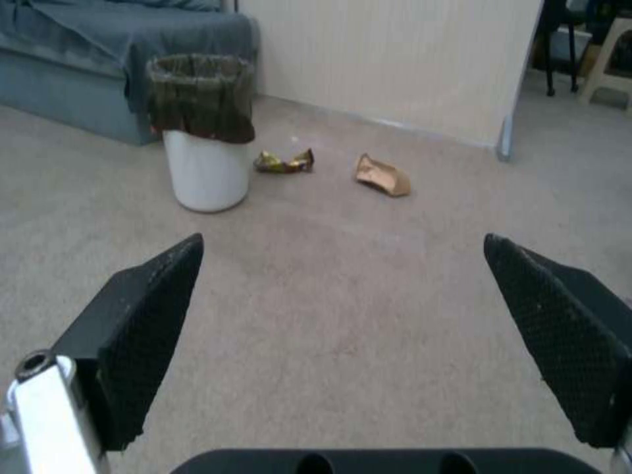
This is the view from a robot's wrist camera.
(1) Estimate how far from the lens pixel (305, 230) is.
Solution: The scene depth at pixel (305, 230) is 84.5cm.
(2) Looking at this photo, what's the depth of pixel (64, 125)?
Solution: The z-distance from the camera to pixel (64, 125) is 122.4cm.
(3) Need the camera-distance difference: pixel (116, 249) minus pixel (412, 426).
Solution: In this image, pixel (116, 249) is behind pixel (412, 426) by roughly 24.9cm.
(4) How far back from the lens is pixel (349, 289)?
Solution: Pixel (349, 289) appears at a camera distance of 69.5cm.
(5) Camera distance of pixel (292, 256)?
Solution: Pixel (292, 256) sits 76.2cm from the camera.
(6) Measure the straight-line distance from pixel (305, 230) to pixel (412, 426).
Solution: Pixel (305, 230) and pixel (412, 426) are 46.3cm apart.
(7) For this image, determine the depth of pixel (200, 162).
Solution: Pixel (200, 162) sits 79.8cm from the camera.
